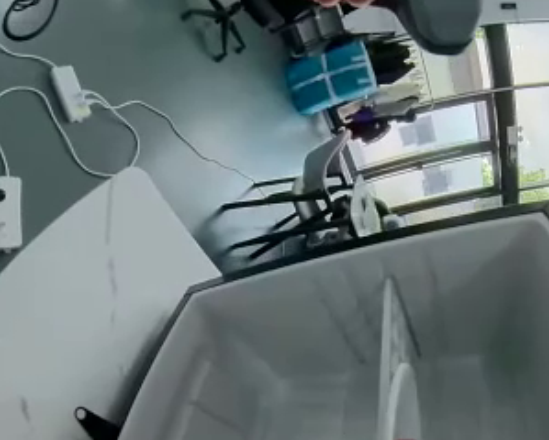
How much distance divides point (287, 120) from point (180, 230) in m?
2.680

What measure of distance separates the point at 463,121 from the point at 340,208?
3268mm

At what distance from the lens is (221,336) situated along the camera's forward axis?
0.363 m

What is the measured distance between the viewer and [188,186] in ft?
5.278

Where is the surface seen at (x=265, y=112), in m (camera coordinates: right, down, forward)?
(-0.111, -0.942, 2.622)

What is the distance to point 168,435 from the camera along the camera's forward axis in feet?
0.825

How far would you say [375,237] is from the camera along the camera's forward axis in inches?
10.19

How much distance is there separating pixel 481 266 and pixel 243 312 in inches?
10.94

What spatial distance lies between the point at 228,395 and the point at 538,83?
4834 millimetres

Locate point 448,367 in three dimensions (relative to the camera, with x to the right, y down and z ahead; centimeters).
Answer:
(21.6, 18.4, 26.9)

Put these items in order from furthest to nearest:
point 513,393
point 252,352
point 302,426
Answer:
point 252,352, point 302,426, point 513,393

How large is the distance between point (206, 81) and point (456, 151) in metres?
3.516

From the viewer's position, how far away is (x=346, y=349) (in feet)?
1.043

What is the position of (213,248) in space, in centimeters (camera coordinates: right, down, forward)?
(-33.0, 14.6, 160.6)

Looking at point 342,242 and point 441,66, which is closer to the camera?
point 342,242

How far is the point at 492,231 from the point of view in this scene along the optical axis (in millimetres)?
191

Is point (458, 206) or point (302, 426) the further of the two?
point (458, 206)

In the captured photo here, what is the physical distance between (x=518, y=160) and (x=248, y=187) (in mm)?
3931

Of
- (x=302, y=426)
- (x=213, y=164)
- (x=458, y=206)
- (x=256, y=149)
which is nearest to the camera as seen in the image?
(x=302, y=426)

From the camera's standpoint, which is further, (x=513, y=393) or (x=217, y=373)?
(x=217, y=373)

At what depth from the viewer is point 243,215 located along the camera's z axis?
1.909 metres

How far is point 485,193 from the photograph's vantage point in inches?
143.31

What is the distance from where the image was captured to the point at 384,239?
248 mm
